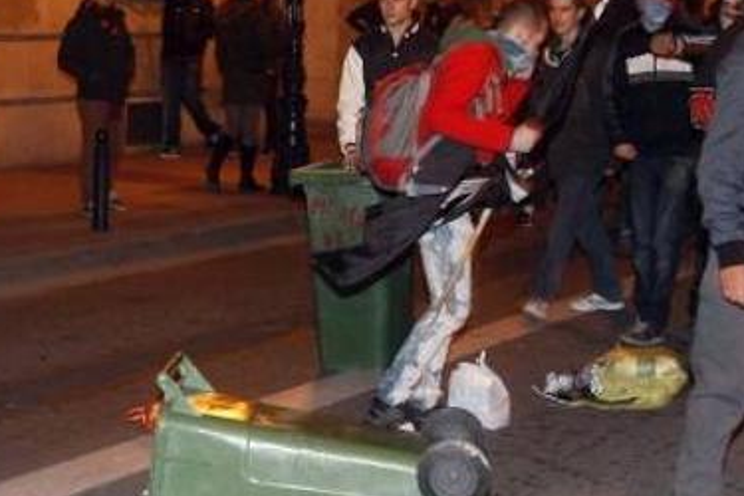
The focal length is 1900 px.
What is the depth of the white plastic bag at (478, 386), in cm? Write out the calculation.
Edges: (483, 351), (483, 429)
Physical size ≈ 31.9 cm
Size in the image = 429 - 351 = 78 px
Depth = focal length * physical size / size in the image = 1900 * 31.9 / 78 = 777.1 cm
